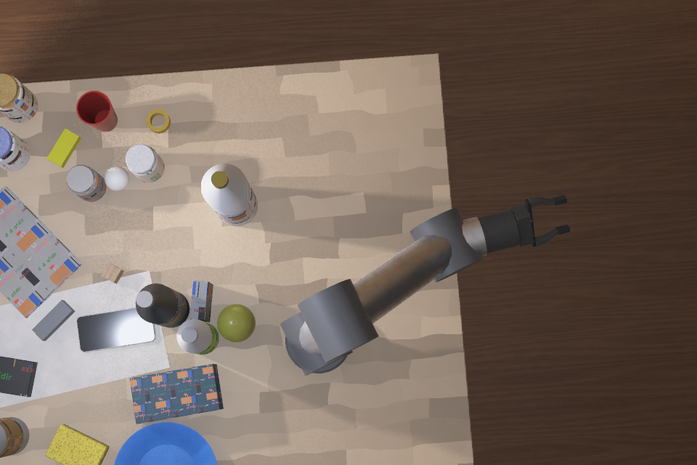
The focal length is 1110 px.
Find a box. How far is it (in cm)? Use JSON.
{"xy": [201, 301], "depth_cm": 220.1}
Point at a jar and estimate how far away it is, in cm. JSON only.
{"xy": [86, 183], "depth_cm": 221.0}
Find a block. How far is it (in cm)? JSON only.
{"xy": [112, 273], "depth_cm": 226.2}
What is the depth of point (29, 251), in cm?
228.4
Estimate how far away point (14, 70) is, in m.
3.13
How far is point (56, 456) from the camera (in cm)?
221.7
